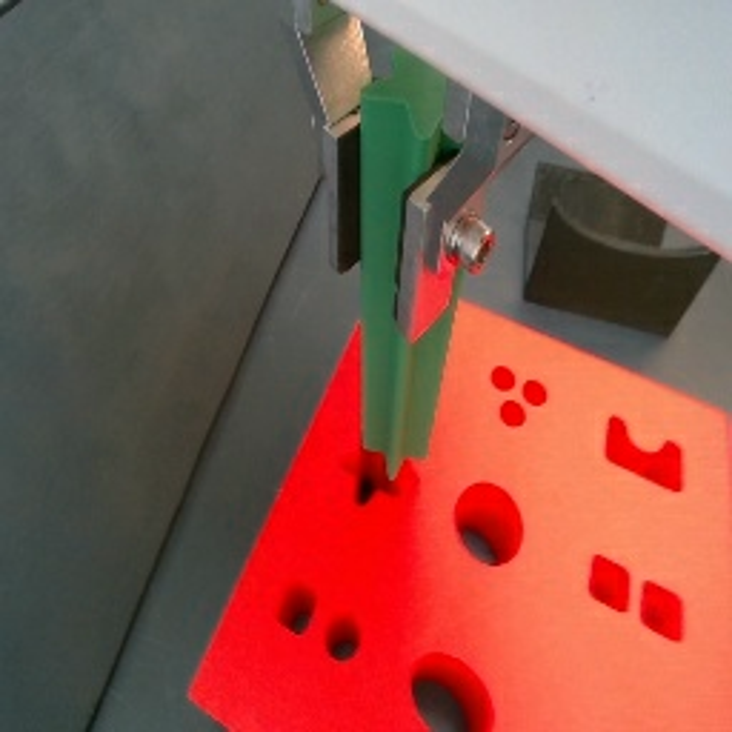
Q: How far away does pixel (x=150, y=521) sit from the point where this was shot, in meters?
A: 0.272 meters.
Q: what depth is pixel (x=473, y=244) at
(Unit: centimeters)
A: 10.8 centimeters.
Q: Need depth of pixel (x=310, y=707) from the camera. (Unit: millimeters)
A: 198 millimeters.
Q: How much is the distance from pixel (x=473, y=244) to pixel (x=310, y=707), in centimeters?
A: 17.0 centimeters.
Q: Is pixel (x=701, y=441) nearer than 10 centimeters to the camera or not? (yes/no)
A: No.
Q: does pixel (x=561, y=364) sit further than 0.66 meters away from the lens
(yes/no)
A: No.
